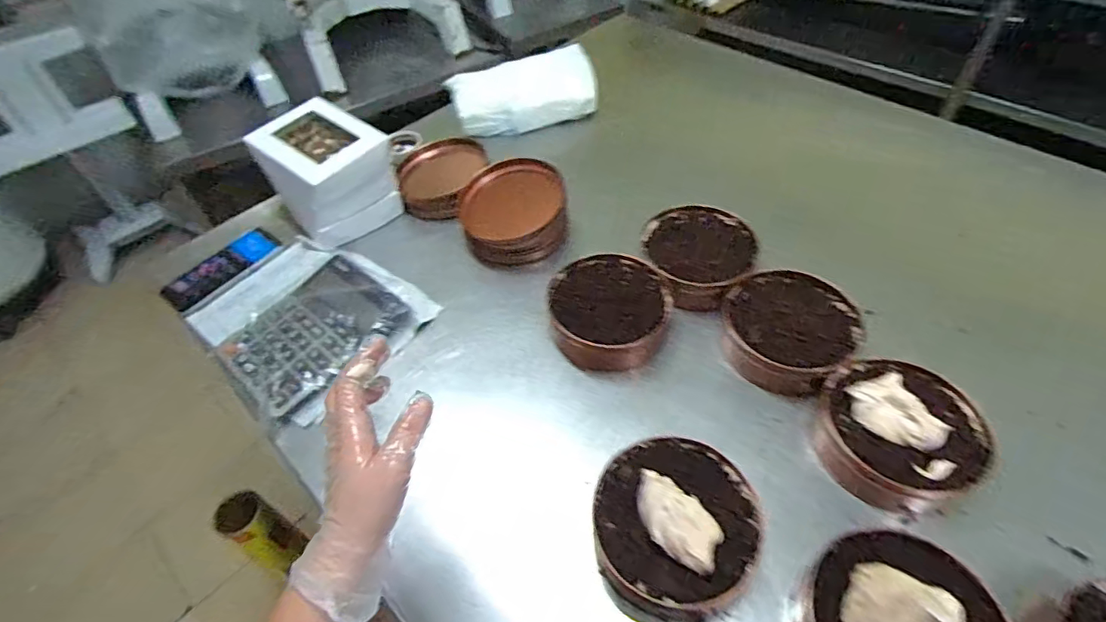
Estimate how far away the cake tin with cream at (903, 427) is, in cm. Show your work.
Opposite edges: (811, 438), (995, 439)
Real span ≈ 18.8 cm
Span in the image = √((995 − 811)² + (439 − 438)²) = 184 px
Focal length ≈ 550 px
Distance = focal length × real span ÷ span in the image = 550 × 18.8 ÷ 184 = 56.2 cm
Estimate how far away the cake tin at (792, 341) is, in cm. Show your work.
Opposite edges: (723, 333), (864, 333)
Real span ≈ 16.9 cm
Span in the image = 864 − 723 = 141 px
Distance = focal length × real span ÷ span in the image = 550 × 16.9 ÷ 141 = 65.9 cm
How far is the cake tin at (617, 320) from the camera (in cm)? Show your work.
Opposite edges: (547, 309), (673, 309)
Real span ≈ 15.7 cm
Span in the image = 673 − 547 = 126 px
Distance = focal length × real span ÷ span in the image = 550 × 15.7 ÷ 126 = 68.5 cm
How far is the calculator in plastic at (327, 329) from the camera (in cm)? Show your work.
Opposite edges: (243, 397), (385, 286)
Real span ≈ 22.5 cm
Span in the image = √((385 − 243)² + (397 − 286)²) = 180 px
Distance = focal length × real span ÷ span in the image = 550 × 22.5 ÷ 180 = 68.8 cm
